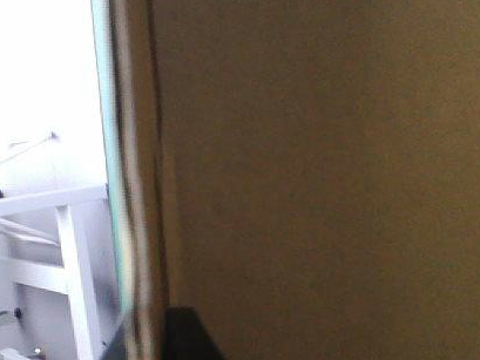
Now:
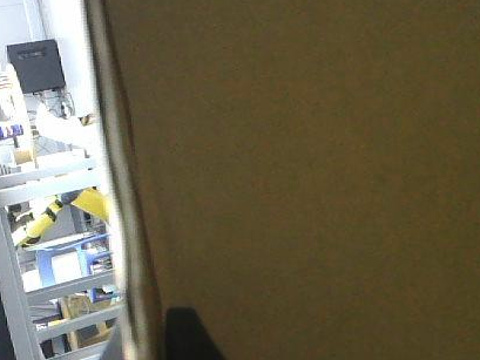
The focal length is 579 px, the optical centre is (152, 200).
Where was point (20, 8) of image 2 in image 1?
out of view
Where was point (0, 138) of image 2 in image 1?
out of view
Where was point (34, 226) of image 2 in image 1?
out of view
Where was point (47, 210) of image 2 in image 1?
out of view
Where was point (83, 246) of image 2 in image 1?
out of view
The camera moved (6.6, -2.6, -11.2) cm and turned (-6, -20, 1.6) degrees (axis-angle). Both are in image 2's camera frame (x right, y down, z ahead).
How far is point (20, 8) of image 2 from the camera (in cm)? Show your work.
Match in image 1: out of view, so can't triangulate
Depth ≈ 576.7 cm
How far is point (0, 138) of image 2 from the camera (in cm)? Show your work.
Match in image 1: out of view, so can't triangulate
Depth ≈ 359.4 cm
